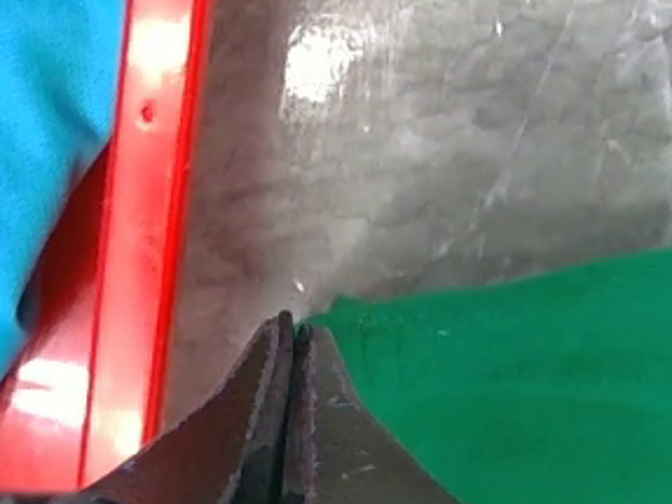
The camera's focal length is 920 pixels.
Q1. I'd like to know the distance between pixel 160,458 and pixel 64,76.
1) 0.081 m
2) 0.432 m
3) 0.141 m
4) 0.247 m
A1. 3)

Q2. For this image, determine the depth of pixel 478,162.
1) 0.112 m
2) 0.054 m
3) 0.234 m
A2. 3)

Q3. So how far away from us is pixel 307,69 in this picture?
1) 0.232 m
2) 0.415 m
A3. 1)

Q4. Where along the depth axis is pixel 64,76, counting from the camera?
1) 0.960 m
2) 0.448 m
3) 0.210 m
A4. 3)

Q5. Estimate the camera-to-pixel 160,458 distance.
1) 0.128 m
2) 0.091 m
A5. 2)

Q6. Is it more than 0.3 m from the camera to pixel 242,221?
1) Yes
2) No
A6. 2)

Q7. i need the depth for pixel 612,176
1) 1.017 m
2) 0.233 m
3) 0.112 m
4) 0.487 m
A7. 2)

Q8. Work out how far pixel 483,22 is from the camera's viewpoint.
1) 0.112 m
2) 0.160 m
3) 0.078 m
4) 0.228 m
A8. 4)

